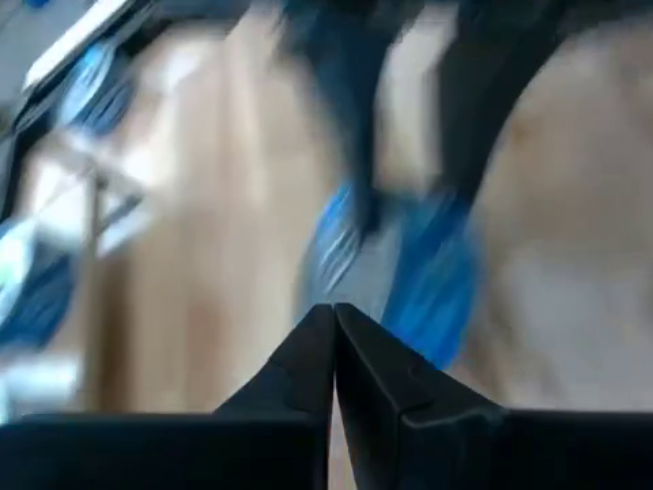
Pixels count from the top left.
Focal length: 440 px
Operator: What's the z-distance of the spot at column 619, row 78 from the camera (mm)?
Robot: 197 mm.
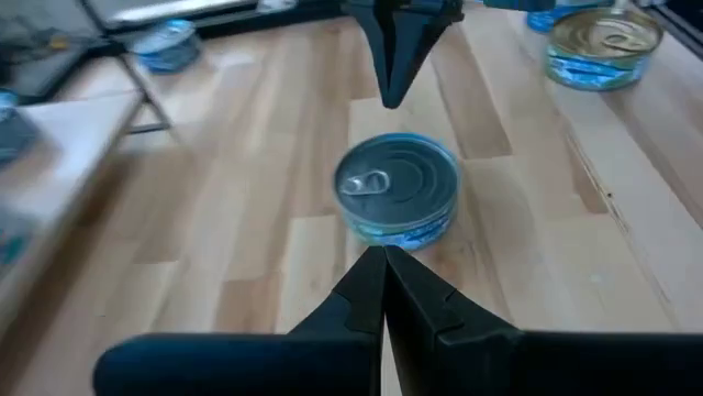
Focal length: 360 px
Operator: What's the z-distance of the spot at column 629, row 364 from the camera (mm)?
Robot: 36 mm.
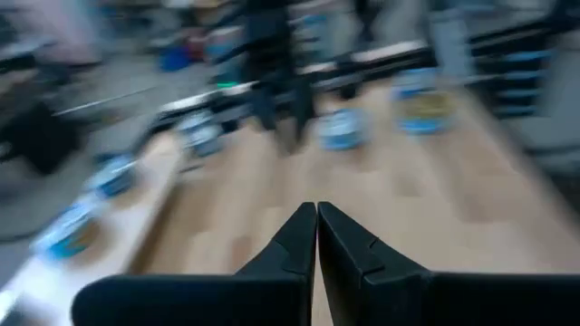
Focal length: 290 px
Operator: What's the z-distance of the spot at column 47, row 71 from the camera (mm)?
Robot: 3647 mm.
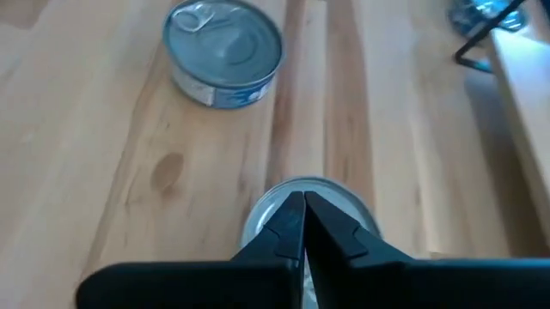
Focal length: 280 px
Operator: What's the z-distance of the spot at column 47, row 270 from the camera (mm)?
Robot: 147 mm.
